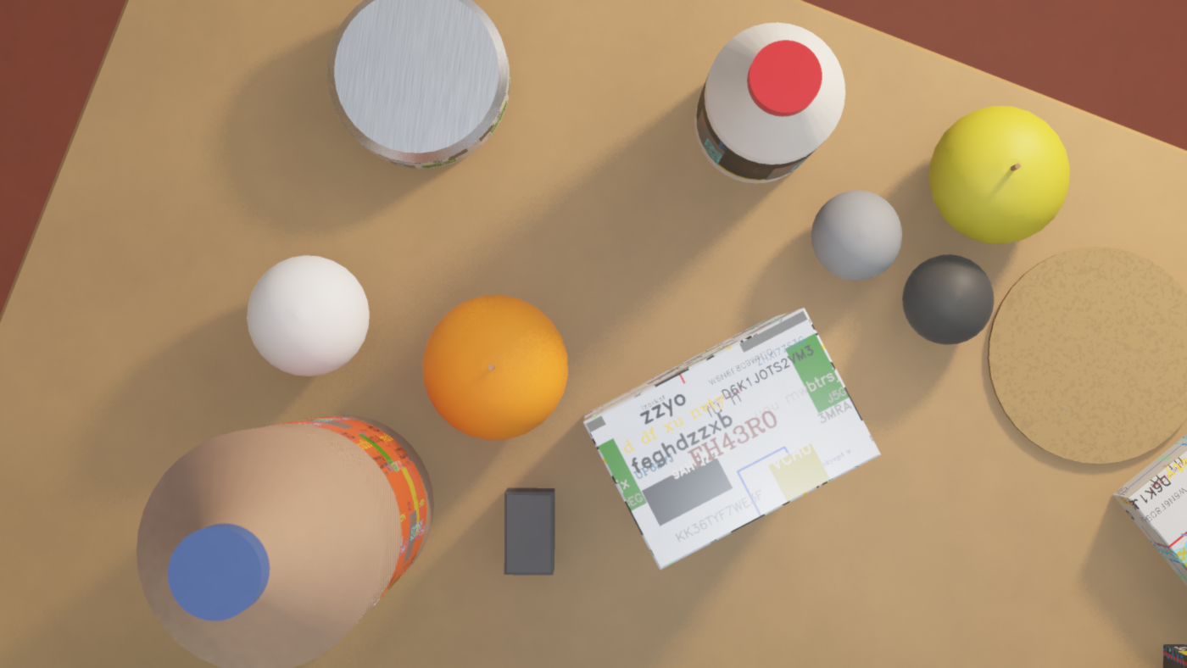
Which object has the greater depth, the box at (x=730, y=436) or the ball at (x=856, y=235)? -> The ball.
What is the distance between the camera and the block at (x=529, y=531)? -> 88.6 cm.
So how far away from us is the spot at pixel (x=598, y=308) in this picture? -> 92.2 cm.
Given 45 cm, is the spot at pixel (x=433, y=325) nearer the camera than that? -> No.
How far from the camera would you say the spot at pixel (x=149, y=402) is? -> 92.1 cm.
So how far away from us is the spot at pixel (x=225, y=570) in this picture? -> 60.9 cm.
